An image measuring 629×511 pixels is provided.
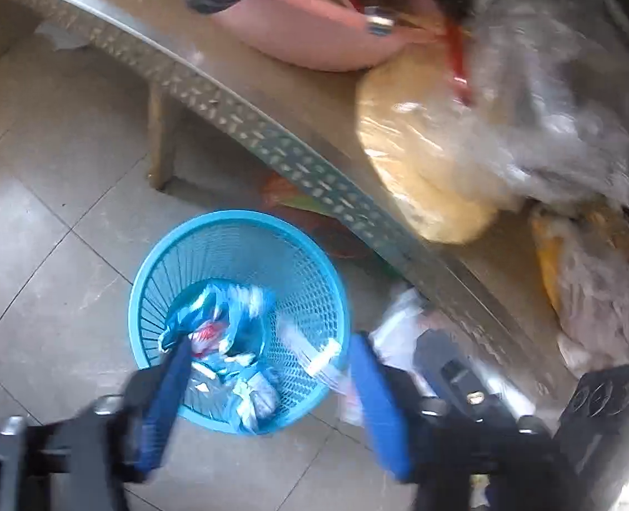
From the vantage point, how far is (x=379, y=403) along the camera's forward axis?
0.090m

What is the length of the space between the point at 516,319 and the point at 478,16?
11.21 inches

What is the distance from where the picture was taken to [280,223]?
391 millimetres

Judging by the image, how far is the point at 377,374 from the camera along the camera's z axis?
0.322ft

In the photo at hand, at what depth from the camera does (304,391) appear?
0.380 metres

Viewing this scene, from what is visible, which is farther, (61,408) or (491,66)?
(61,408)

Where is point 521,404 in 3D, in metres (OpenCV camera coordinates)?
(0.298, 0.203, 0.382)

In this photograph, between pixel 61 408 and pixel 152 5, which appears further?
pixel 61 408

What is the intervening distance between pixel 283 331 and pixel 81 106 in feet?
1.909

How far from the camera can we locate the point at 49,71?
49.7cm

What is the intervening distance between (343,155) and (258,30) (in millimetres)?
122

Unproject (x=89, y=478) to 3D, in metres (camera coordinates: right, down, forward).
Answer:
(-0.040, 0.042, 0.043)

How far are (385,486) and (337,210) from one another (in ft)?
1.972

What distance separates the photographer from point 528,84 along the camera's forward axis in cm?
14.0

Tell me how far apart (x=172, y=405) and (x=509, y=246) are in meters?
0.359

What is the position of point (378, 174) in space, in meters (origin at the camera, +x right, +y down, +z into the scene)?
(0.053, -0.065, 0.268)

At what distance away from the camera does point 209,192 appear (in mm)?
584

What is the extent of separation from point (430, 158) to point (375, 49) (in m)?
0.092

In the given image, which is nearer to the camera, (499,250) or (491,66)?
(491,66)

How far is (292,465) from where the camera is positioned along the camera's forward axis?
512 mm

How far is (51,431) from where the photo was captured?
0.056 m

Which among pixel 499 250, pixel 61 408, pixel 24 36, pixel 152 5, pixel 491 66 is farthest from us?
pixel 24 36

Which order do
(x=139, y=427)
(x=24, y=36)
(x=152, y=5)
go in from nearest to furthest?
(x=139, y=427)
(x=152, y=5)
(x=24, y=36)
